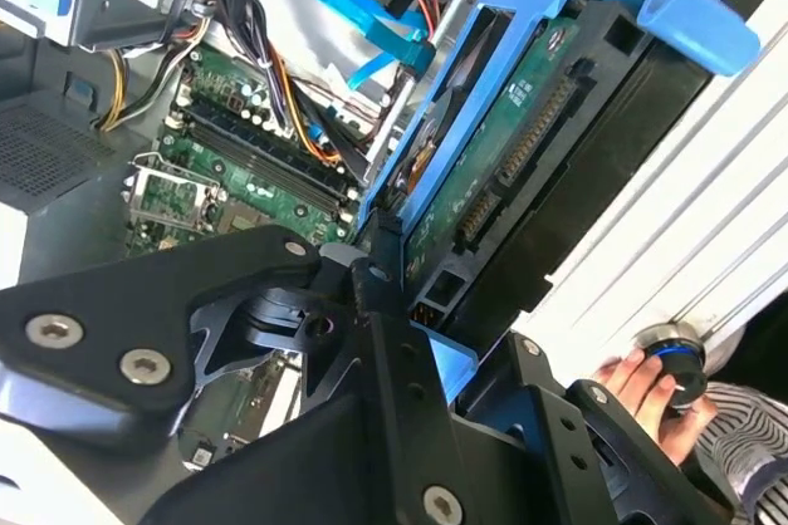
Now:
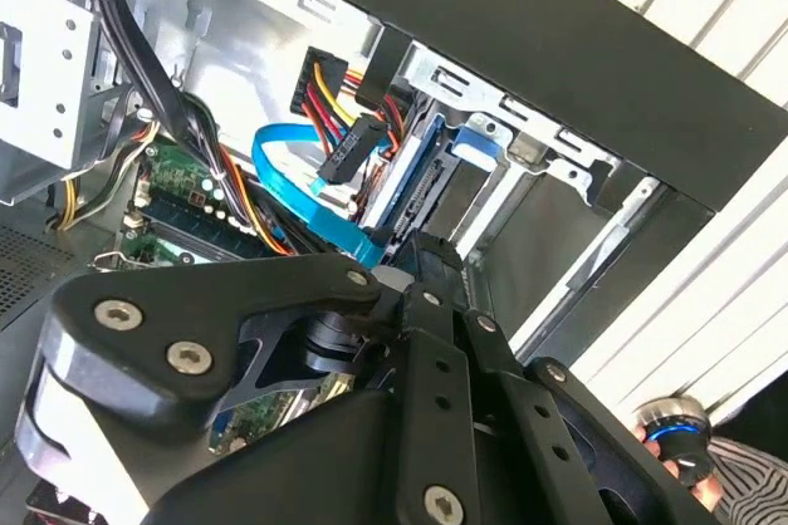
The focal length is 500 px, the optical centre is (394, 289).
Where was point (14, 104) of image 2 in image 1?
out of view
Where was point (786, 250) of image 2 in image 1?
[777, 175]
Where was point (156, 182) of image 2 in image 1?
[197, 88]
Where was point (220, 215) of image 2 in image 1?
[256, 120]
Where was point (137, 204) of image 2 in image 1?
[180, 103]
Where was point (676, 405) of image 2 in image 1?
[673, 330]
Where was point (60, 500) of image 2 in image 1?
hidden
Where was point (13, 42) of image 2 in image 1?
out of view
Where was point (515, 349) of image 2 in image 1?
hidden
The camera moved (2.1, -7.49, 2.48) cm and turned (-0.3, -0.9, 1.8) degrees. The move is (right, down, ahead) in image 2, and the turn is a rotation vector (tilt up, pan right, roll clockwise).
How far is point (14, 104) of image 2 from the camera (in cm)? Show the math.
Same point in image 1: out of view, so can't triangulate
Depth ≈ 18.2 cm
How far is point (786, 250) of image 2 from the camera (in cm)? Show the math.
Same point in image 1: (777, 175)
Lens distortion: small
Corrected for the turn = (777, 175) rotated by (0.3, 0.9, -1.8) degrees = (786, 159)
Parallax in y = 159 - 250 = -91 px
Pixels from centre = 159 - 289 = -130 px
Depth = (focal length · move down - pixels from centre · move ahead) / parallax = (500 · (-7.49) - (-130) · 2.48) / (-91) = (-3745 - (-322.4)) / (-91) = -3422.6 / (-91) = 37.6 cm
